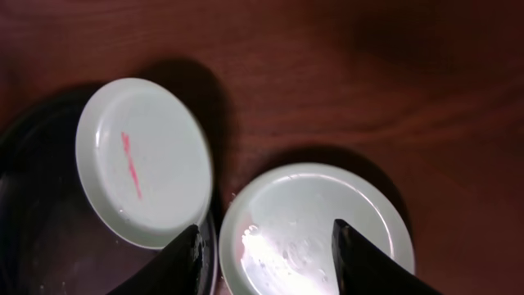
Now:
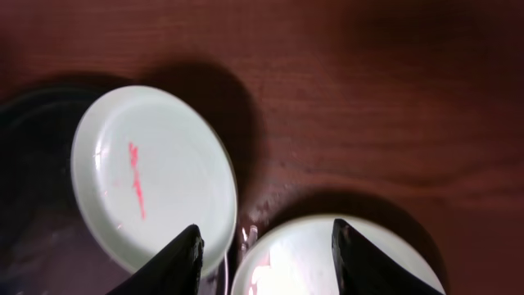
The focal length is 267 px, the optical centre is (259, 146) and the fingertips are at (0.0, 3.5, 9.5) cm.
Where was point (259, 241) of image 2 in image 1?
[238, 196]
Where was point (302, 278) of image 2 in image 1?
[282, 228]
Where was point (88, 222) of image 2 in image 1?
[94, 208]
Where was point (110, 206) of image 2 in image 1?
[112, 192]
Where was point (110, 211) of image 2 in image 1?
[112, 196]
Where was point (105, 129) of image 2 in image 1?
[101, 123]
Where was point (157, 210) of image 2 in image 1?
[151, 189]
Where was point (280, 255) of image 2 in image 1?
[259, 209]
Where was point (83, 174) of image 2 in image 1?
[87, 167]
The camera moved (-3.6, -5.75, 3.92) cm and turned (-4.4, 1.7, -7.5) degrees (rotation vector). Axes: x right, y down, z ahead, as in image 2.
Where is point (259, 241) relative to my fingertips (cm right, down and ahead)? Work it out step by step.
Match in image 1: (238, 196)
Lens distortion: small
With the camera's turn undone = (238, 196) rotated by (4.4, -1.7, 7.5) degrees = (225, 172)
Parallax in y = 172 - 241 = -69 px
Pixels from centre = 172 - 146 = 26 px
Depth = (focal length * move down - pixels from centre * move ahead) / parallax = (267 * (-5.75) - 26 * 3.92) / (-69) = (-1535.25 - 101.92) / (-69) = -1637.17 / (-69) = 23.7 cm
Right of the camera = (x - centre x) * depth / focal length = (259 - 259) * 23.7 / 267 = 0.0 cm
Down from the camera = (y - centre y) * depth / focal length = (241 - 146) * 23.7 / 267 = 8.4 cm
From the fingertips = (right, down, depth) - fingertips = (0.0, 8.4, 23.7) - (0.0, 3.5, 9.5) = (0.0, 4.9, 14.2) cm
Between the fingers? no
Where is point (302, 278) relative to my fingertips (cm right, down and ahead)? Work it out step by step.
Match in image 1: (282, 228)
Lens distortion: small
With the camera's turn undone = (282, 228) rotated by (4.4, -1.7, 7.5) degrees = (264, 208)
Parallax in y = 208 - 278 = -70 px
Pixels from centre = 208 - 146 = 62 px
Depth = (focal length * move down - pixels from centre * move ahead) / parallax = (267 * (-5.75) - 62 * 3.92) / (-70) = (-1535.25 - 243.04) / (-70) = -1778.29 / (-70) = 25.4 cm
Right of the camera = (x - centre x) * depth / focal length = (302 - 259) * 25.4 / 267 = 4.1 cm
Down from the camera = (y - centre y) * depth / focal length = (278 - 146) * 25.4 / 267 = 12.6 cm
From the fingertips = (right, down, depth) - fingertips = (4.1, 12.6, 25.4) - (0.0, 3.5, 9.5) = (4.1, 9.1, 15.9) cm
Between the fingers? no
